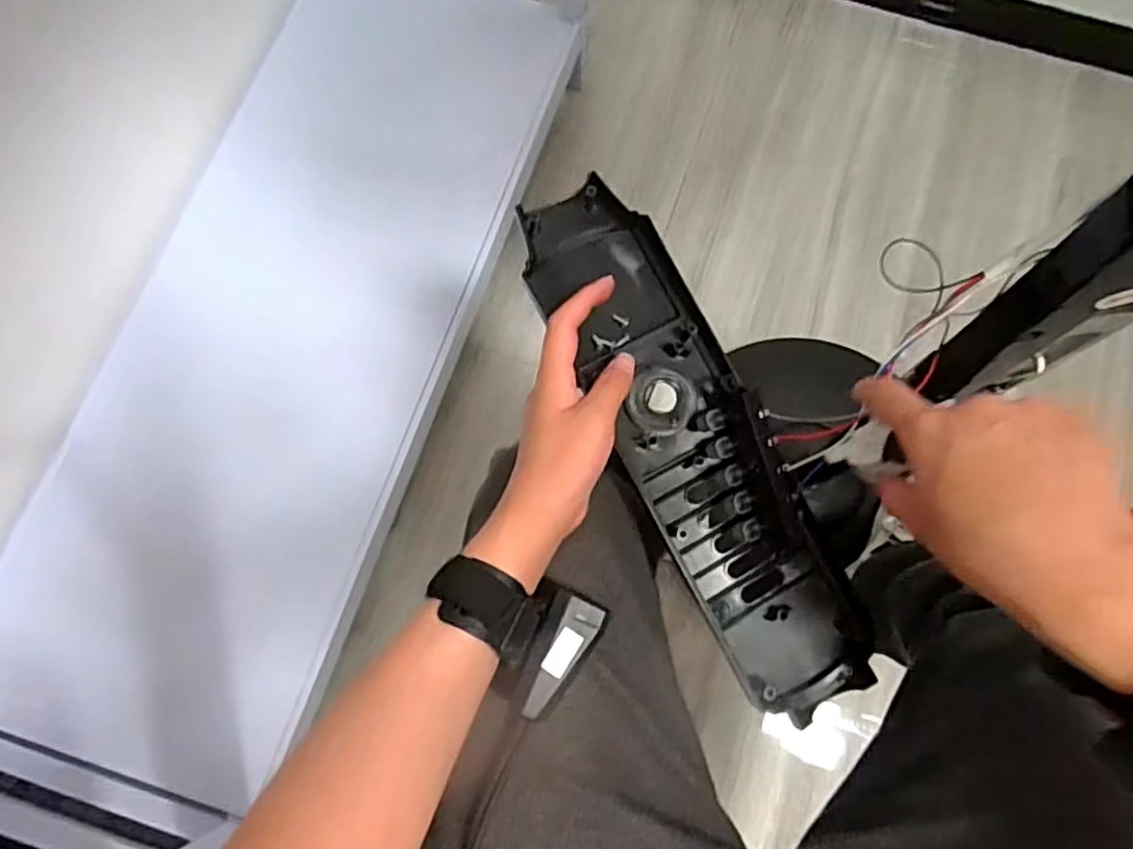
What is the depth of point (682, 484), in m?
0.424
